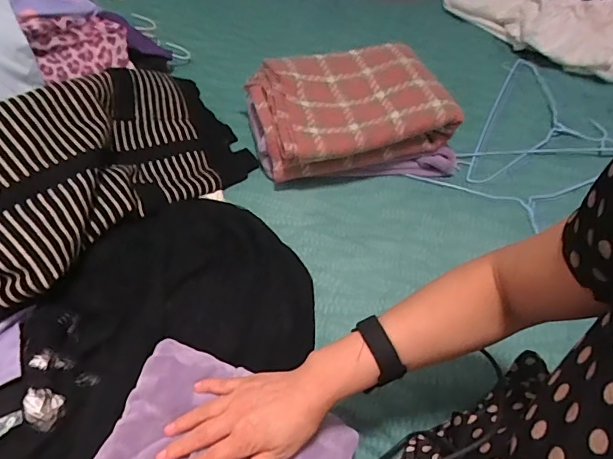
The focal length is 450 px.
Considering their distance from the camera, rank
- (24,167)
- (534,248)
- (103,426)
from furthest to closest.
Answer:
(24,167), (103,426), (534,248)

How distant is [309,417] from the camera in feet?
1.399

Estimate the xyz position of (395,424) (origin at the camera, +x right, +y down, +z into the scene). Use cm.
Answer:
(10.9, 24.0, 56.4)

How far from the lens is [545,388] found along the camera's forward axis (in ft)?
0.946

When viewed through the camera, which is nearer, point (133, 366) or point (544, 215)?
point (133, 366)

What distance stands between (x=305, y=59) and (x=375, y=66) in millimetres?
131

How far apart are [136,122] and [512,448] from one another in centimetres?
72.2

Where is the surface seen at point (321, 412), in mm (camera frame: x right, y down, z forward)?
(14, 171, 426)

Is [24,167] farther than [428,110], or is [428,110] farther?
[428,110]

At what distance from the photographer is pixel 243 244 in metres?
0.667

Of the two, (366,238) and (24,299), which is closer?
(24,299)

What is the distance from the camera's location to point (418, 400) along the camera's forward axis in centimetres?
58.0

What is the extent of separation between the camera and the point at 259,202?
77.2 cm

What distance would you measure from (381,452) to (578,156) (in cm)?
65.1

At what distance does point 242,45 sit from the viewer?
1172mm

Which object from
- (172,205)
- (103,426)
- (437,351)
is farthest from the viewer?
(172,205)

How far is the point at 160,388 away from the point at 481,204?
57.6 cm

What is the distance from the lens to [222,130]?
0.891m

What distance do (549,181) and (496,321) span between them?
47.6 centimetres

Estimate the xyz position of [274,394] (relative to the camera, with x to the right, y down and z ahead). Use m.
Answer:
(-0.032, 0.162, 0.444)

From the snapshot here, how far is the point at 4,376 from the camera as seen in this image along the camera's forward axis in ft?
1.718

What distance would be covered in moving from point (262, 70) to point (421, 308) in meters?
0.582

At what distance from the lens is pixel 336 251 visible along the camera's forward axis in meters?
0.704
